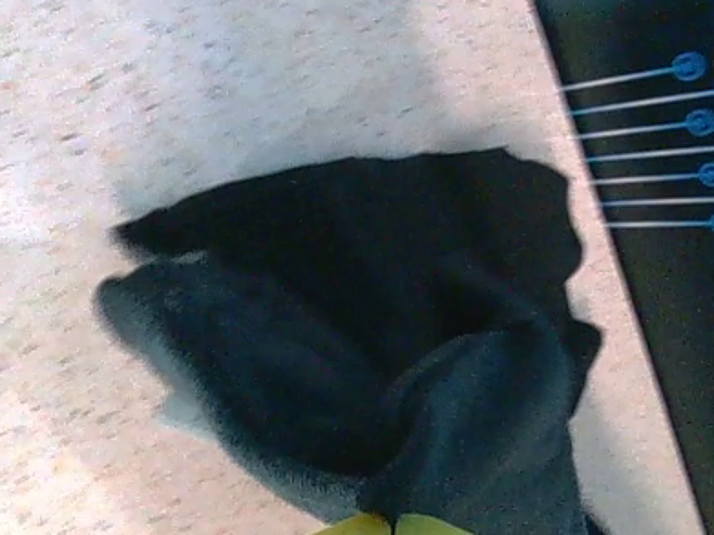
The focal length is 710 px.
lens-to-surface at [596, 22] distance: 44 cm.
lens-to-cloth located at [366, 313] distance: 34 cm.
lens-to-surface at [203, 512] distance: 33 cm.
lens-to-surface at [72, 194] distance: 29 cm.
